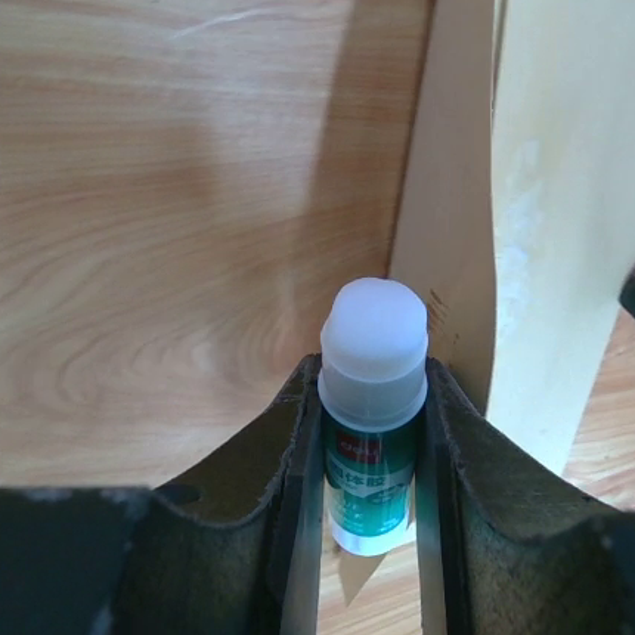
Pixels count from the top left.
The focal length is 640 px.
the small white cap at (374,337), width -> ~16 mm
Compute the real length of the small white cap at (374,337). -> ~25 mm
